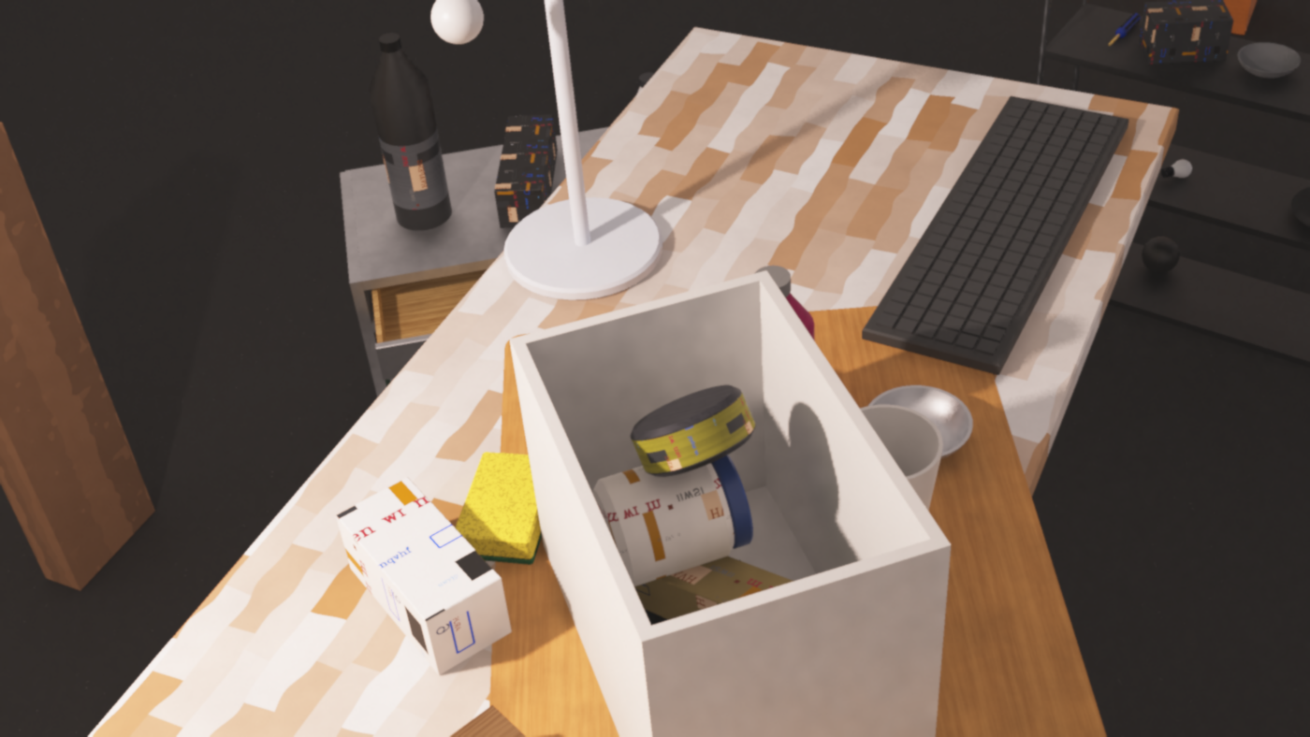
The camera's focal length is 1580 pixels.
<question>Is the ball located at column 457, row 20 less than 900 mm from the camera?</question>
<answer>Nope.</answer>
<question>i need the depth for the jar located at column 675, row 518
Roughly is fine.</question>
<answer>1114 mm.</answer>
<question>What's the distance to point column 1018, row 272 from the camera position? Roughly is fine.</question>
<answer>1489 mm.</answer>
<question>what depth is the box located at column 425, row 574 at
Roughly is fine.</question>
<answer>1188 mm.</answer>
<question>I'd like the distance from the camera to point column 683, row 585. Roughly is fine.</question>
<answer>1137 mm.</answer>
